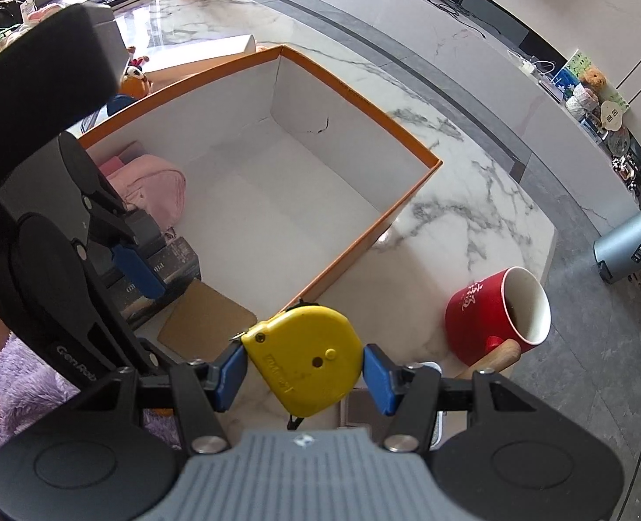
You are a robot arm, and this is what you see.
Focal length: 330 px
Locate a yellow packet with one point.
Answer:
Not in frame.
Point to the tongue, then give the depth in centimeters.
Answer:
Not in the image.
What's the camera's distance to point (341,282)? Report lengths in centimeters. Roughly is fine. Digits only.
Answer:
31
